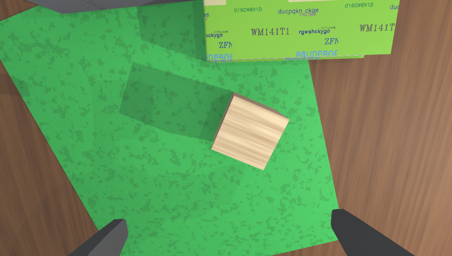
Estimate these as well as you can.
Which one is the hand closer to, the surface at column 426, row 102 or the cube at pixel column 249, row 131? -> The cube at pixel column 249, row 131.
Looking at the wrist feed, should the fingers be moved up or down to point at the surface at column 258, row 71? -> Up.
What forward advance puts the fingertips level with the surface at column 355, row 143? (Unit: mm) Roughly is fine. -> Around 97 millimetres.
